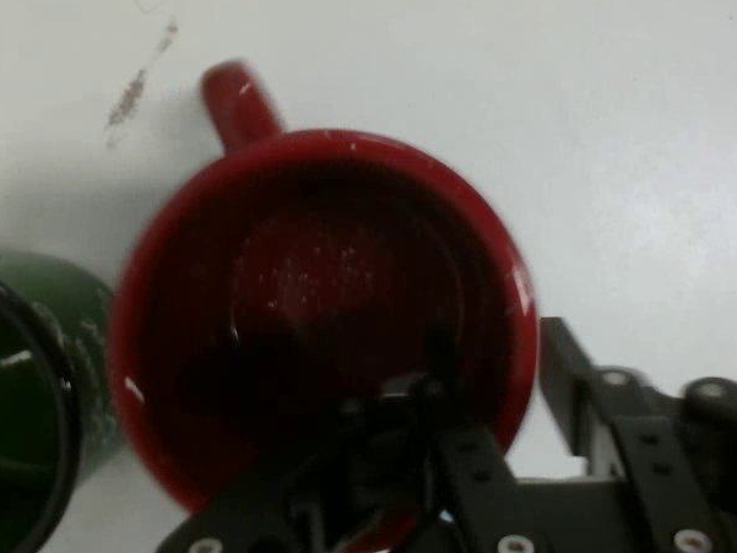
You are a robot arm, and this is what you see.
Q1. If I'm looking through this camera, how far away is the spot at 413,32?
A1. ~25.0cm.

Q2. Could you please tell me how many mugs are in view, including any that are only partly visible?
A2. There are two mugs in view.

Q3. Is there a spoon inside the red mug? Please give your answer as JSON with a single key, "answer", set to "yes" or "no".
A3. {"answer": "no"}

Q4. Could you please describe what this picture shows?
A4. A black robotic gripper reaches over a red mug on a white surface, with part of a green mug visible at the left edge.

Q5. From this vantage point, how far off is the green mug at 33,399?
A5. ~27.3cm.

